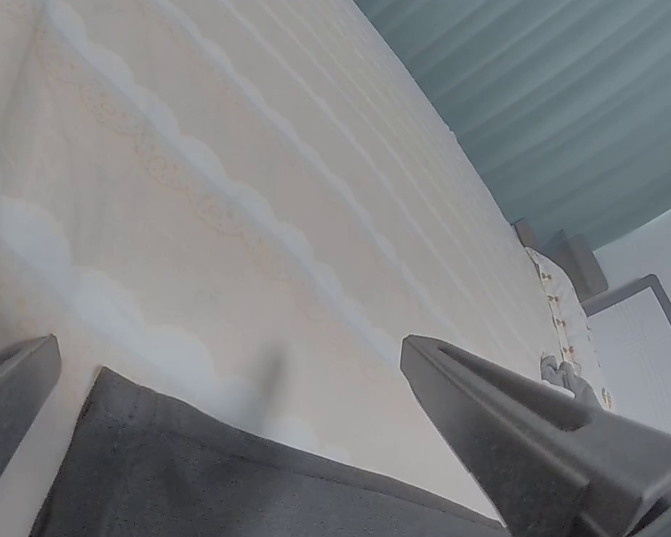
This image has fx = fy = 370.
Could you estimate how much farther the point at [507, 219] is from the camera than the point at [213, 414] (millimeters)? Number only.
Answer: 1601
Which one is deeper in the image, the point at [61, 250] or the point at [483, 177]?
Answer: point at [483, 177]
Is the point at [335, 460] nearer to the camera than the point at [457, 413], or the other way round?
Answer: point at [457, 413]
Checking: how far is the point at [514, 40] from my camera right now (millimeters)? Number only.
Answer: 1170
